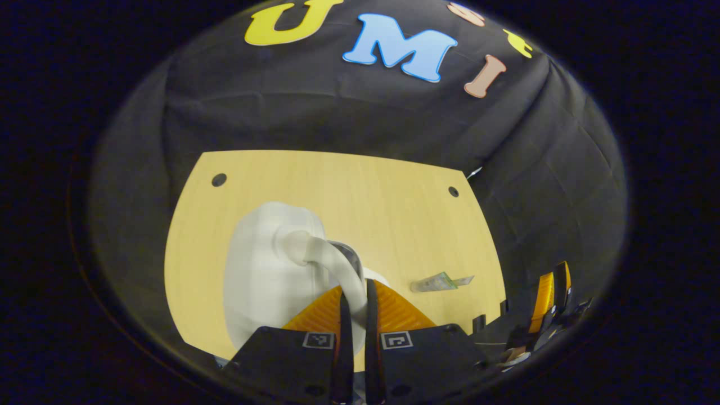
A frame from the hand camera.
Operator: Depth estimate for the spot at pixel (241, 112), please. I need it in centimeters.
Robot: 61.3
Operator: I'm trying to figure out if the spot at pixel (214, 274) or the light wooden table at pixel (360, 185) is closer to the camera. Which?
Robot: spot at pixel (214, 274)
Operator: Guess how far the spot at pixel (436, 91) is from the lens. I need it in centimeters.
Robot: 60.4
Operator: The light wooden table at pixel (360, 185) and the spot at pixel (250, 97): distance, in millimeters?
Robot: 694
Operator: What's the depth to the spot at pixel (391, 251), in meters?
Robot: 0.544
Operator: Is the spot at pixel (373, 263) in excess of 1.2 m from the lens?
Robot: Nope
